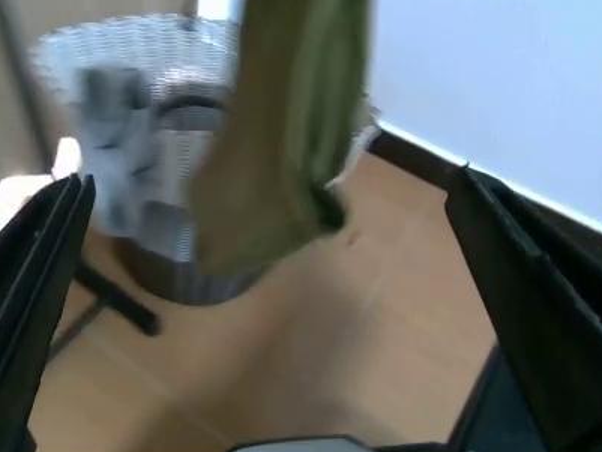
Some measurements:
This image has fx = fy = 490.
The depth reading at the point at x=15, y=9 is 807 millimeters.
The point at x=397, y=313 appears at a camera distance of 1081 millimeters.
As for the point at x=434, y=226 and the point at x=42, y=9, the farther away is the point at x=434, y=226.
